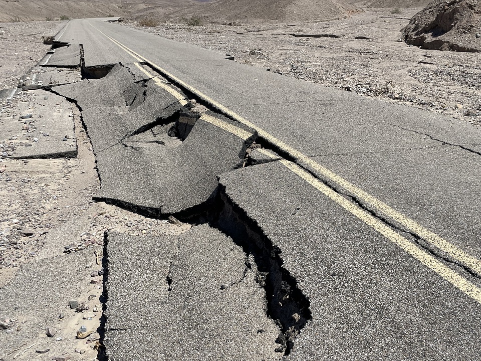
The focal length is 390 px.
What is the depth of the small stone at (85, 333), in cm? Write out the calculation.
Endpoints: (86, 327), (77, 338)
Actual span: about 9.6 cm
Apparent span = sqrt((86 - 77)^2 + (338 - 327)^2) = 14 px
Distance = focal length * actual span / apparent span = 390 * 9.6 / 14 = 267.4 cm
